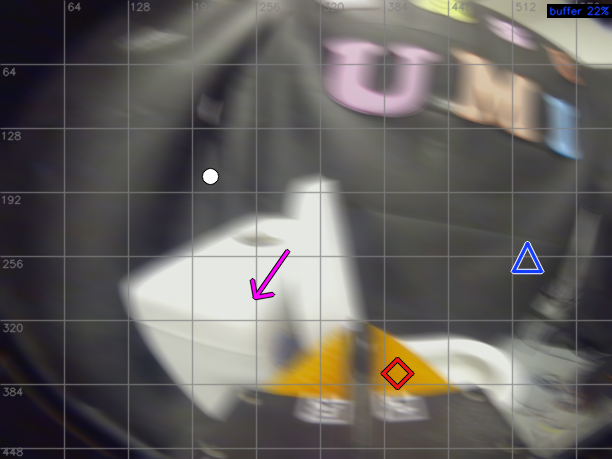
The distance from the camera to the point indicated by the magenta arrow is 15.5 centimeters.
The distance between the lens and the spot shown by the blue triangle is 60.3 centimeters.
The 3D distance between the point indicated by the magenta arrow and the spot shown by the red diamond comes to 10.3 centimeters.
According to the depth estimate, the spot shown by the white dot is 60.0 centimeters from the camera.
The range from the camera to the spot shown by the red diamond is 8.4 centimeters.
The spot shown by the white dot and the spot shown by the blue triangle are 106.2 centimeters apart.
